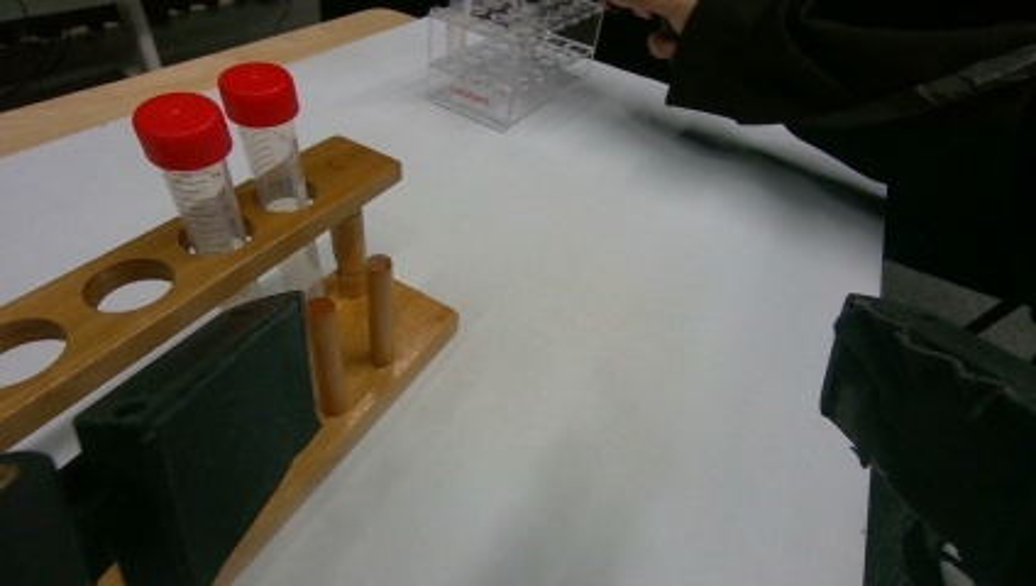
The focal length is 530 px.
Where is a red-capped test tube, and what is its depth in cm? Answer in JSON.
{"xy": [177, 120], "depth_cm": 13.4}
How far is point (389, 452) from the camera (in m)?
0.219
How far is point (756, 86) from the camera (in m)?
0.377
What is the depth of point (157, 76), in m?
0.457
